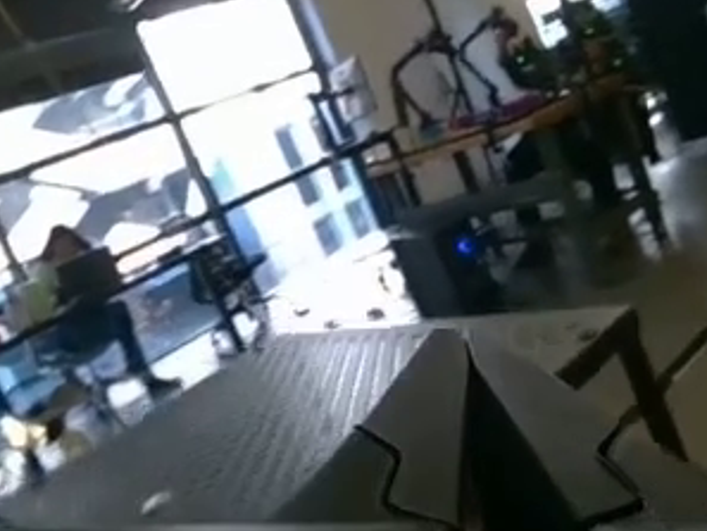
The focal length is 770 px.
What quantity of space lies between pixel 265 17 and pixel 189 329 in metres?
2.10

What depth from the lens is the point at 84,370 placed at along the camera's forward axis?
396.1 cm

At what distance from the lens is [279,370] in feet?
1.64

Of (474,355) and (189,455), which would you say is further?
(189,455)

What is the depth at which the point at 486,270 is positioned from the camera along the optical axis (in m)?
4.14

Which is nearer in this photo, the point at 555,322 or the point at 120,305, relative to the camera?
the point at 555,322

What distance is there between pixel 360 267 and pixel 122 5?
6.837 ft

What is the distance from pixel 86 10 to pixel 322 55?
4.700ft

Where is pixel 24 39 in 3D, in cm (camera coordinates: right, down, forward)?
(-187.2, -129.7, 450.7)

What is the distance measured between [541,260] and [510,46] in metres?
1.29

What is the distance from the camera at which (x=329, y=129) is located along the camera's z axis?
16.410 feet

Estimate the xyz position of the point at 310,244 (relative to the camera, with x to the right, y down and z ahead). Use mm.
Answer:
(-263, -140, 4977)

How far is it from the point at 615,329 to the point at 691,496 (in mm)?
299

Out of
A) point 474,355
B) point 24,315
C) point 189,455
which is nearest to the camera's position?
point 474,355

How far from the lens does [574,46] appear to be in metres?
4.03

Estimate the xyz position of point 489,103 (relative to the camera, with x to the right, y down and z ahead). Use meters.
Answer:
(0.795, -0.944, 4.449)

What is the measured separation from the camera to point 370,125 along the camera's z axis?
4894 mm

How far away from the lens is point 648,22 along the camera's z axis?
506.2cm

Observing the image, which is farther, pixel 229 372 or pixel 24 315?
pixel 24 315

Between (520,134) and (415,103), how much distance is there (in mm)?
1096

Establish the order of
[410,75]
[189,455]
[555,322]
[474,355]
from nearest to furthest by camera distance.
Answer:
[474,355] < [555,322] < [189,455] < [410,75]

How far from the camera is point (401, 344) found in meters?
0.45

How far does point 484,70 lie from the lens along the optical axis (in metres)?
4.55
